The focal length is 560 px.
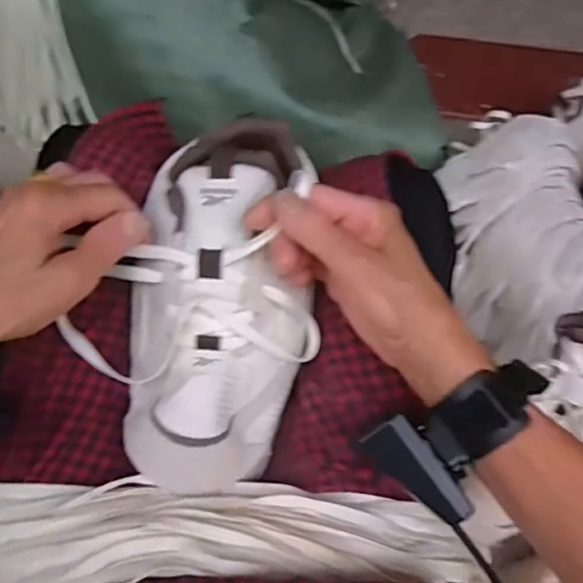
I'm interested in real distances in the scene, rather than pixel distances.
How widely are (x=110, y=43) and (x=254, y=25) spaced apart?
0.182 m

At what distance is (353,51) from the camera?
98.2 cm

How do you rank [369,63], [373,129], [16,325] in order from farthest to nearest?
[369,63], [373,129], [16,325]

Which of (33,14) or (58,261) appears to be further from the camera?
(33,14)

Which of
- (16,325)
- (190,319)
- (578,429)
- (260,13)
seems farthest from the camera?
(260,13)

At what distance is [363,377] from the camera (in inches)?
14.54

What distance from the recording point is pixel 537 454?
28.8cm

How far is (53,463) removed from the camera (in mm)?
350

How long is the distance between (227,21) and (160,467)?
0.576 metres

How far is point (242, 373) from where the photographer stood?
35.5 cm

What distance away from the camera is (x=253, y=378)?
36.1 centimetres

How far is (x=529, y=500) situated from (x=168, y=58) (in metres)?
0.678

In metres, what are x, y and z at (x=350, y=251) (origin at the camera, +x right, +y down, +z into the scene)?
(0.031, -0.022, 0.312)

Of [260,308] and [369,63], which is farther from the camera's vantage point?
[369,63]

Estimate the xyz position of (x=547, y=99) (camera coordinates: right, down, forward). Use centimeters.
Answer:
(39.3, -29.5, 91.0)

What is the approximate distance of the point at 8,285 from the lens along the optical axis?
28.5 centimetres

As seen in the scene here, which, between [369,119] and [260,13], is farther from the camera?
[369,119]

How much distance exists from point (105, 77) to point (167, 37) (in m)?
0.106

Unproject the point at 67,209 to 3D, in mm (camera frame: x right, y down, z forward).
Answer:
(-127, -45, 313)

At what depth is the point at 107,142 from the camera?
410 mm

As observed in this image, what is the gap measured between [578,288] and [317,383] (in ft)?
1.625

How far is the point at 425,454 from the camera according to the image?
1.029 ft

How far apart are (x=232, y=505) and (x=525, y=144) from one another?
0.688 metres
